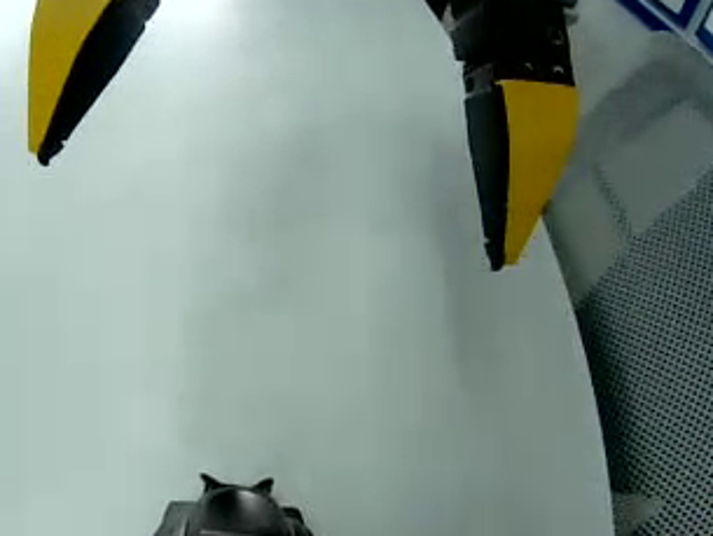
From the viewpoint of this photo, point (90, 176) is 245 mm away.
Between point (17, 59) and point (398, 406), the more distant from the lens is point (17, 59).
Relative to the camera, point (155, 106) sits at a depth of 294 mm.
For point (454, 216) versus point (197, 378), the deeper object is point (454, 216).
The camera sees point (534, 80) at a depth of 120 mm.
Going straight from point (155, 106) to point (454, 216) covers 198 mm.
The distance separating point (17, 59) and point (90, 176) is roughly 199 mm.
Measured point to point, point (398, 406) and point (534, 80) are 137 mm apart.
